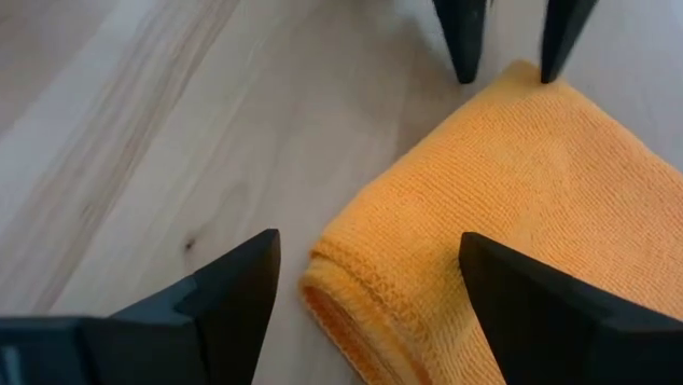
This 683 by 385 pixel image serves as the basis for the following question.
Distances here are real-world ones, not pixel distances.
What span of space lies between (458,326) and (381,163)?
0.229ft

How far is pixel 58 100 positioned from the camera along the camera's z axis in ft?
0.441

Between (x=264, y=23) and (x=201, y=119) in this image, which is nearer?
(x=201, y=119)

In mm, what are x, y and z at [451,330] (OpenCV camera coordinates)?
(35, 44, 112)

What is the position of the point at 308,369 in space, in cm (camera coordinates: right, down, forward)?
(-1.0, 5.6, 11.0)

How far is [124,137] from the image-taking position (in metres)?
0.133

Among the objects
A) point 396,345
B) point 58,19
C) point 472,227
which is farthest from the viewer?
point 58,19

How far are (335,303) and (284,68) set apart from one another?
0.355ft

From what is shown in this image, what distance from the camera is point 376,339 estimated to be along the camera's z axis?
108 mm

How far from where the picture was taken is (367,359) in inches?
4.43

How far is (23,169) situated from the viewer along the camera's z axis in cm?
12.1

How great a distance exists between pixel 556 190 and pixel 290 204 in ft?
0.370

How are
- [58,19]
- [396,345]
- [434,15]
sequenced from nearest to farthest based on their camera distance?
1. [396,345]
2. [58,19]
3. [434,15]

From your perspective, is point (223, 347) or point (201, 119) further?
point (201, 119)

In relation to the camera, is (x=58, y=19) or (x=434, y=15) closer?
(x=58, y=19)

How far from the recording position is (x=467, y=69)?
170mm

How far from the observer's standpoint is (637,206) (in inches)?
6.08

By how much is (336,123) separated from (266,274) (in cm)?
8.2

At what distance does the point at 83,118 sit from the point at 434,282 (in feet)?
0.470

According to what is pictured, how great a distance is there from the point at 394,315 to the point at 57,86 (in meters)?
0.154

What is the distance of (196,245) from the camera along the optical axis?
121mm

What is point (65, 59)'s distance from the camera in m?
0.143

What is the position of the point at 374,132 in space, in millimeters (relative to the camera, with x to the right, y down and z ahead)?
(15, -27, 156)
